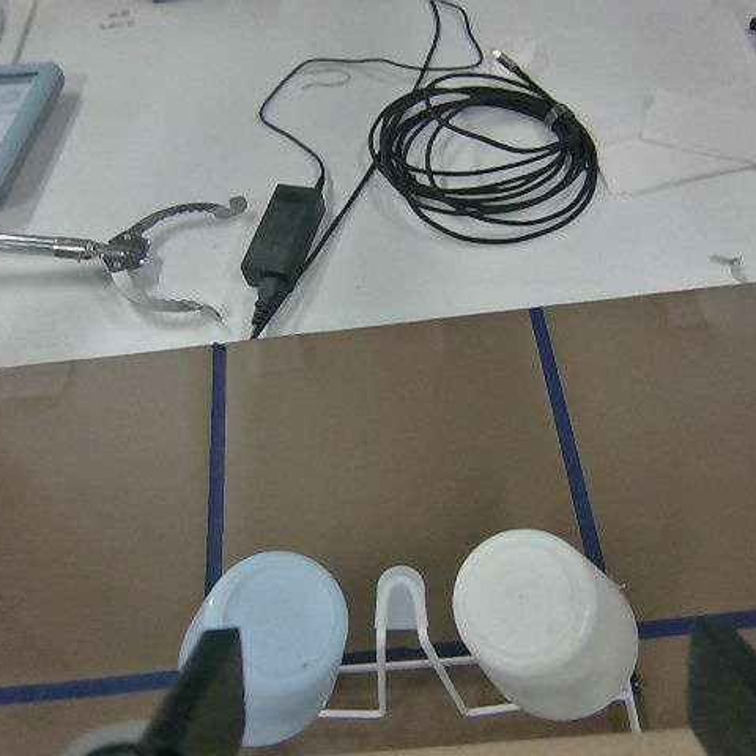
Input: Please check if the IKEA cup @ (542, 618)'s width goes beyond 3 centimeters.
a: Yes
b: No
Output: a: Yes
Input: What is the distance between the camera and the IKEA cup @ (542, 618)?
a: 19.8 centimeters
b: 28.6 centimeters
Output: b: 28.6 centimeters
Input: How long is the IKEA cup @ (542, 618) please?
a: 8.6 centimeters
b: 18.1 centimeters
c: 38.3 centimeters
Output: a: 8.6 centimeters
